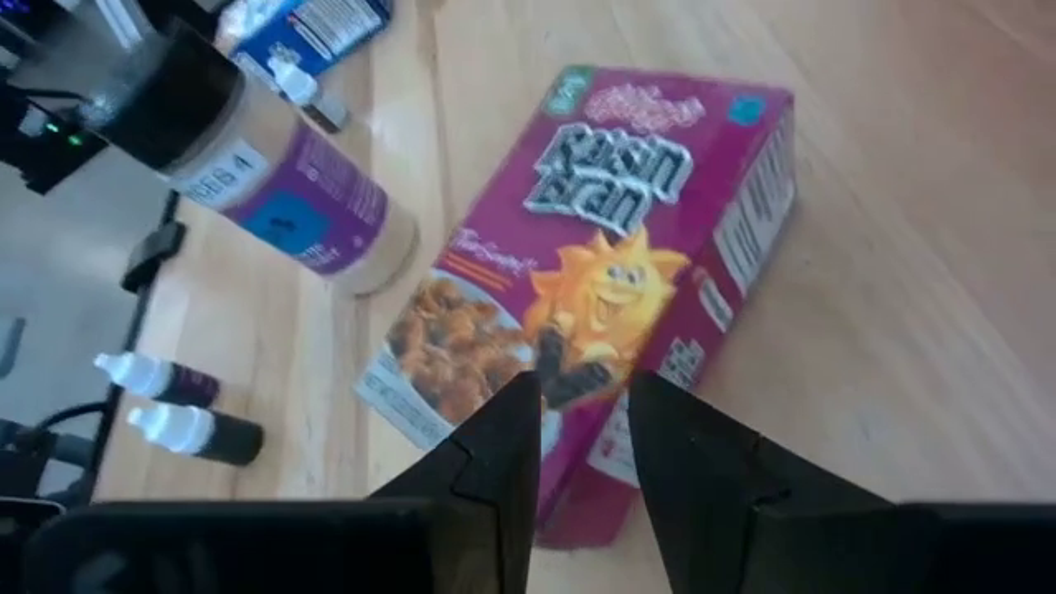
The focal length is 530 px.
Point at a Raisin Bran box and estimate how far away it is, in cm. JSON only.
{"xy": [584, 286], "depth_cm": 12.8}
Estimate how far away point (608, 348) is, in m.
0.118
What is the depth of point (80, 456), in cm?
28.8
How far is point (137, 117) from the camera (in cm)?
15.5
